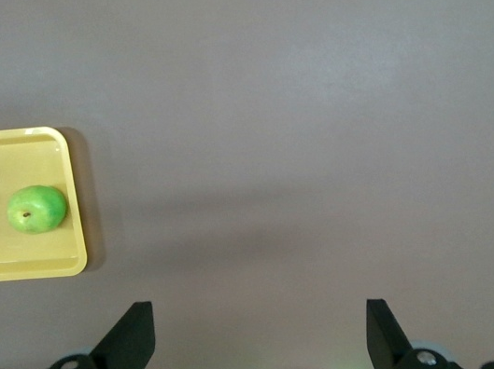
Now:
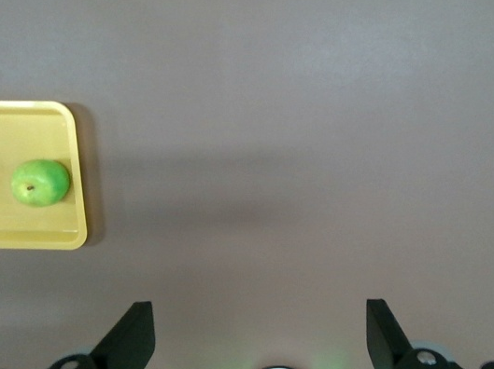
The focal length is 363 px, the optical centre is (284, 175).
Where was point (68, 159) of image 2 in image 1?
[64, 184]
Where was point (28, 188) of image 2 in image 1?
[24, 215]
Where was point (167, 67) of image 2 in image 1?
[156, 82]
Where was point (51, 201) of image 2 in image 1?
[49, 227]
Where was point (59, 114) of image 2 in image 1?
[52, 139]
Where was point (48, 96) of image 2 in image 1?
[40, 122]
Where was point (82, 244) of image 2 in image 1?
[83, 269]
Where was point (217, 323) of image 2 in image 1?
[227, 342]
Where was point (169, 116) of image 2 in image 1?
[161, 131]
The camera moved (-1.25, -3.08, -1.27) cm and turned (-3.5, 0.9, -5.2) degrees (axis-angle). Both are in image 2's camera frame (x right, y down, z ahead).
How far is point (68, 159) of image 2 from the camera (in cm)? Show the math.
Same point in image 1: (64, 184)
Lens distortion: small
Without the rotation = (64, 184) rotated by (3.5, -0.9, 5.2) degrees = (57, 141)
Parallax in y = 141 - 159 = -18 px
Pixels from centre = 141 - 175 = -34 px
Depth = (focal length * move down - pixels from centre * move ahead) / parallax = (363 * (-3.08) - (-34) * (-1.27)) / (-18) = (-1118.04 - 43.18) / (-18) = -1161.22 / (-18) = 64.5 cm
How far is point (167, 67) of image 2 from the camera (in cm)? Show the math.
Same point in image 1: (156, 82)
Lens distortion: small
Without the rotation = (156, 82) rotated by (3.5, -0.9, 5.2) degrees = (157, 46)
Parallax in y = 46 - 67 = -21 px
Pixels from centre = 46 - 175 = -129 px
Depth = (focal length * move down - pixels from centre * move ahead) / parallax = (363 * (-3.08) - (-129) * (-1.27)) / (-21) = (-1118.04 - 163.83) / (-21) = -1281.87 / (-21) = 61.0 cm
